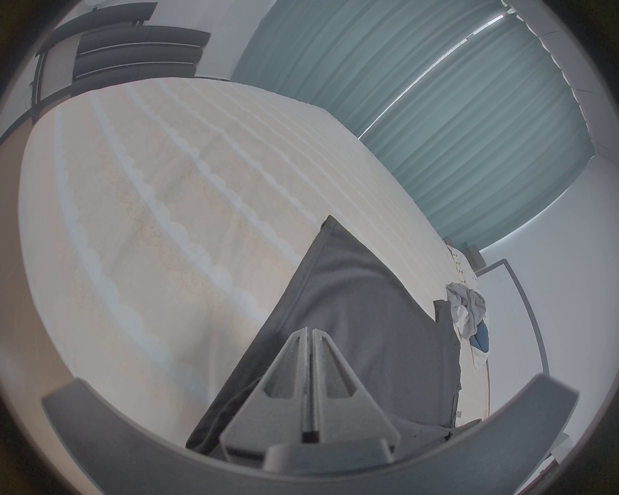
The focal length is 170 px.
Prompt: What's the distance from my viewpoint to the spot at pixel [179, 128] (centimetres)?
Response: 17.6 cm

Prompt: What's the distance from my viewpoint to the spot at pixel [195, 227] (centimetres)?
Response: 14.0 cm

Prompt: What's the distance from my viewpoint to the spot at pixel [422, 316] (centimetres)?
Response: 30.9 cm

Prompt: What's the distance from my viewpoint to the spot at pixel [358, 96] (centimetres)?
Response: 107.3 cm

